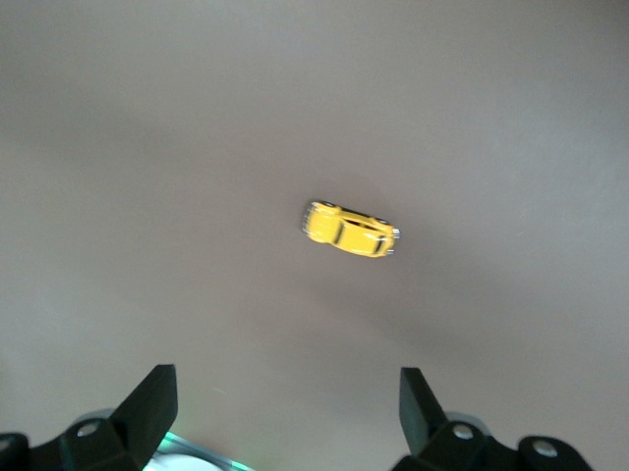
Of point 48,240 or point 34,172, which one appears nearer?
point 34,172

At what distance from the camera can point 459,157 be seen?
0.433 m

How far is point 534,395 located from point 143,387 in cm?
58.5

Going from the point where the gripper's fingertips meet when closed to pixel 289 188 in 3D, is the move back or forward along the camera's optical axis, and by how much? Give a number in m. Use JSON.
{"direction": "forward", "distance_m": 0.289}

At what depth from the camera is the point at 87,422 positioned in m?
0.114

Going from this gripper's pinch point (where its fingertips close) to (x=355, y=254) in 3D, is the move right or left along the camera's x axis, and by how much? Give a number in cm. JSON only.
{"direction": "right", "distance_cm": 5.9}

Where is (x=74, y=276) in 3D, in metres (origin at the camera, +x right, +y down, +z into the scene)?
(-0.323, 0.052, 0.502)

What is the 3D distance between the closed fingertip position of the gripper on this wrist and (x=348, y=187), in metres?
0.314

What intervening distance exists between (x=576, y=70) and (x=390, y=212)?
244mm

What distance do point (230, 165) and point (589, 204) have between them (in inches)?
16.81

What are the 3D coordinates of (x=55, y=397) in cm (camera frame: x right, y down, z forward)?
(-40.2, 24.8, 57.9)

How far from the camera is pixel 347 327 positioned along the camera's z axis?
1.694 ft

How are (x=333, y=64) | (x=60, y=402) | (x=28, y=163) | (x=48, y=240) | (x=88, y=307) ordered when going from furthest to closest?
1. (x=60, y=402)
2. (x=88, y=307)
3. (x=48, y=240)
4. (x=28, y=163)
5. (x=333, y=64)

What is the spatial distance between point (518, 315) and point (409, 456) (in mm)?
479

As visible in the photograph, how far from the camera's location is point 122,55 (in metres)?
0.406

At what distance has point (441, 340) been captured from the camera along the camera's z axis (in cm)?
51.8

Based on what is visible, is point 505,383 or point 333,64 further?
point 505,383

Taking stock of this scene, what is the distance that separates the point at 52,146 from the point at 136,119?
0.110 meters

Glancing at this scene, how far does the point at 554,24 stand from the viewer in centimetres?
38.3

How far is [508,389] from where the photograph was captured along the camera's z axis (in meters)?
0.541

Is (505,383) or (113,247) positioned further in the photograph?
(505,383)

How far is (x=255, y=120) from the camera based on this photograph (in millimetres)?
426

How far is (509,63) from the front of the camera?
397 millimetres

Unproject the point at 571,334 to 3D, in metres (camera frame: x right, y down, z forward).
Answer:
(0.343, 0.131, 0.508)

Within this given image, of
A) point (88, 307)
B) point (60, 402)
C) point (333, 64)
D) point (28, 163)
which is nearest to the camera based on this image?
point (333, 64)

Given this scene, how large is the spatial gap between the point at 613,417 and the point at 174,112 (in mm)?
731

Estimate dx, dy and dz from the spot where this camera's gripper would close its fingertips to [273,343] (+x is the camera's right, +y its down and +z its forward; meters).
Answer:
(-0.049, 0.089, 0.365)
